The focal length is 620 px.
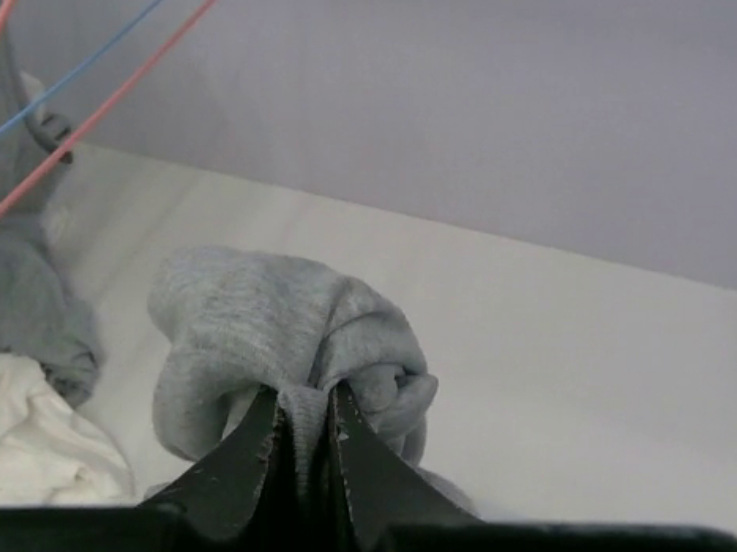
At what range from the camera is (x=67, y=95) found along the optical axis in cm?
83.8

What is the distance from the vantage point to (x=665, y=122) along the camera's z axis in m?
0.637

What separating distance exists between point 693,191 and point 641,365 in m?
0.193

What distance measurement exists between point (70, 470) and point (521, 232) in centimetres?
56.3

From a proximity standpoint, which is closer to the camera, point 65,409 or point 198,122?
point 65,409

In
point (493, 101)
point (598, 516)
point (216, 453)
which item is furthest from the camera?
point (493, 101)

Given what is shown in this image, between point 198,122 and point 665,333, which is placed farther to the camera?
point 198,122

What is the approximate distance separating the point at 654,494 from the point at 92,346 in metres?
0.545

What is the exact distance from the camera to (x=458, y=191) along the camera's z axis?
2.498 ft

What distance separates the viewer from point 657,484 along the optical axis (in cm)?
55.6

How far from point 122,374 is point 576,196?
531 mm

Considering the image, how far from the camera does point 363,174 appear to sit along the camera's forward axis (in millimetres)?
784

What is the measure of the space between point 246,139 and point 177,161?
128mm

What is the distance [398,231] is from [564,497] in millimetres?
372

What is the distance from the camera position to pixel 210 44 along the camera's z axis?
0.723 meters

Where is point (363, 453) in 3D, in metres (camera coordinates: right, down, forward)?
(-0.001, 0.028, 0.095)

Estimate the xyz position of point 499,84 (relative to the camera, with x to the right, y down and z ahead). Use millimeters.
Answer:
(135, -198, 659)

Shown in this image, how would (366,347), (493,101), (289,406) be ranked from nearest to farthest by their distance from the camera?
(289,406)
(366,347)
(493,101)

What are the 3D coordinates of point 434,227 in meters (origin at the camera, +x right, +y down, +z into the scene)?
(0.082, -0.060, 0.792)

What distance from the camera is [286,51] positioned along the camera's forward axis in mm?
701

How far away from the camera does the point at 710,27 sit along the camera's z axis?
57.0cm

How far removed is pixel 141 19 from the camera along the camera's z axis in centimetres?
72.5

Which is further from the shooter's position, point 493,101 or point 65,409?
point 493,101
